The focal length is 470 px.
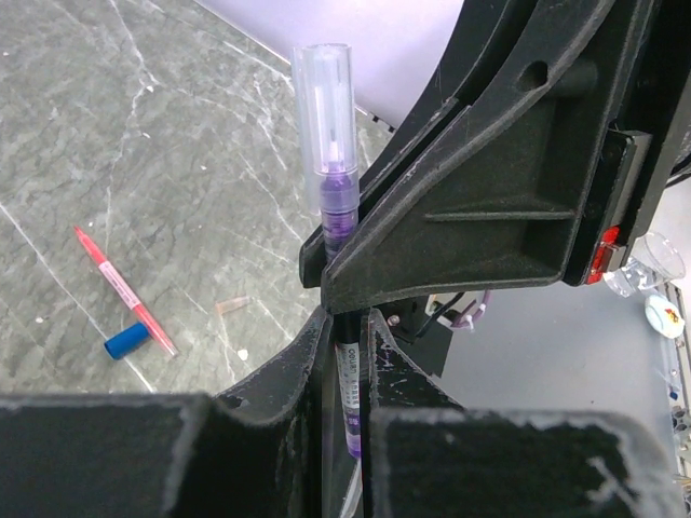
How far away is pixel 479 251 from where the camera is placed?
14.4 cm

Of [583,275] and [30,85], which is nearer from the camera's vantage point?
[583,275]

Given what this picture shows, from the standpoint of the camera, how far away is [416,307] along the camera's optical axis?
21.04 inches

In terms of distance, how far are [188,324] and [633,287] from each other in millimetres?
703

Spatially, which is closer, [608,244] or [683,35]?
[683,35]

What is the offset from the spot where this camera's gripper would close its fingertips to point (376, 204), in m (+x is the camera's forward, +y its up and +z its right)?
(-0.018, 0.034, 0.006)

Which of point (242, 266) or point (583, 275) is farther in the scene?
point (242, 266)

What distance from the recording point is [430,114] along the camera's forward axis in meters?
0.135

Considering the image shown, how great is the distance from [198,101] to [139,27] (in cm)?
13.0

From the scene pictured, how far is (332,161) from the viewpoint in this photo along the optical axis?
106 millimetres

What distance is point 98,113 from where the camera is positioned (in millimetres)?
500

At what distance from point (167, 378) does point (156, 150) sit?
0.249 metres

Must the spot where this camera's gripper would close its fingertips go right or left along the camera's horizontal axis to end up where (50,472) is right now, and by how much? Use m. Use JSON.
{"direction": "left", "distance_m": 0.022}

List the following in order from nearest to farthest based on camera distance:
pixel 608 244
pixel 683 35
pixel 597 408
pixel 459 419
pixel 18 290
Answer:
pixel 459 419, pixel 683 35, pixel 608 244, pixel 18 290, pixel 597 408

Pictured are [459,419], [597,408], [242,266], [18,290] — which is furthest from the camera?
[597,408]

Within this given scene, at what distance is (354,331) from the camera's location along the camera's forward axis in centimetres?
13.5

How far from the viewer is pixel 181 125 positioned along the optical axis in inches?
21.26

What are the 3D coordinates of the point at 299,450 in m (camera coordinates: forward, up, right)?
(0.061, -0.025, -0.006)

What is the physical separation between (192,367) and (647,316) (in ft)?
2.383

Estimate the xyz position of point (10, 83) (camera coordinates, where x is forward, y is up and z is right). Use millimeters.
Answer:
(475, 173, -330)

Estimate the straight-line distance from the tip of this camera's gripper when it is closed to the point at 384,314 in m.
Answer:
0.363

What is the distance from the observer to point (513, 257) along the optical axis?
0.149 meters

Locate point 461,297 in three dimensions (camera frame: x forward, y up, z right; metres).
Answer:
(0.578, -0.048, 0.146)

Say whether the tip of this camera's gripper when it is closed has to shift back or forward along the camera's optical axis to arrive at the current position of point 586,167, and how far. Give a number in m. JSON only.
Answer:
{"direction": "back", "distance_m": 0.020}

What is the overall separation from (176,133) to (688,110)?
506mm

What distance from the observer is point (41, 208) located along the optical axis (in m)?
0.422

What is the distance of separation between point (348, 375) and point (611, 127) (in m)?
0.103
